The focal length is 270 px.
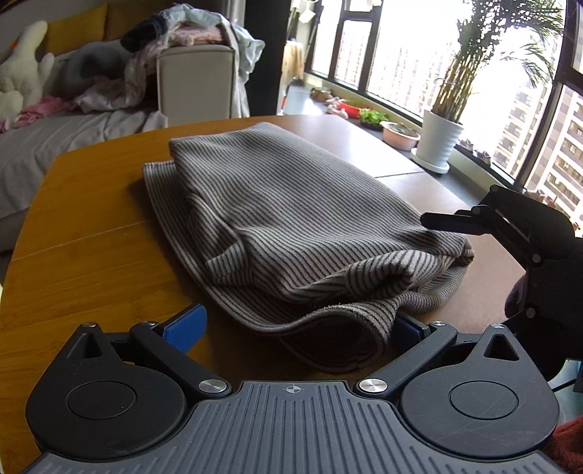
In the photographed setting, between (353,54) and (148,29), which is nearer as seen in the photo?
(148,29)

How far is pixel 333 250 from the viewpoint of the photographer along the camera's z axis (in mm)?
181

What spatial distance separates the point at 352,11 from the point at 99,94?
3.06 m

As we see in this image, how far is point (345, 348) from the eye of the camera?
0.476 feet

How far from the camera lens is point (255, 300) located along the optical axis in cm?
17.4

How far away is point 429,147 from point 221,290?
189.8cm

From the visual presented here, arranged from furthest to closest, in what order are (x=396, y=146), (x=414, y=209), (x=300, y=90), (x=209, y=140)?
(x=300, y=90) > (x=396, y=146) > (x=209, y=140) > (x=414, y=209)

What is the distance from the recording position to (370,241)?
0.19 metres

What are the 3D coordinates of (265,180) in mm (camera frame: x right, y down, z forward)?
(-24, -56, 244)

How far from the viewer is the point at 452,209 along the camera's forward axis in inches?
13.19

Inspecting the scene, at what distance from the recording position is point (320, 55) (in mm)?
3218

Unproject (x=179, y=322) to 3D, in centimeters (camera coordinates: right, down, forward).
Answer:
(-4.9, 3.6, 11.0)

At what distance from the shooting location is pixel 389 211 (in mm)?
233

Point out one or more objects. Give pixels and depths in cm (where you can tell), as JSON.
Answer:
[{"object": "sofa", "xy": [65, 138]}, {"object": "striped grey knit garment", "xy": [291, 218], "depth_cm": 21.2}, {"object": "potted plant", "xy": [441, 142], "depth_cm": 156.4}, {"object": "wooden table", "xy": [84, 263], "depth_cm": 18.8}]

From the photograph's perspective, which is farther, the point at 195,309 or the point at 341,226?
the point at 341,226

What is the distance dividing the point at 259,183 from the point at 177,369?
0.635 feet

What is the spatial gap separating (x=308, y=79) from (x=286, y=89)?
2.27 m

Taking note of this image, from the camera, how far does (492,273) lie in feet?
0.81
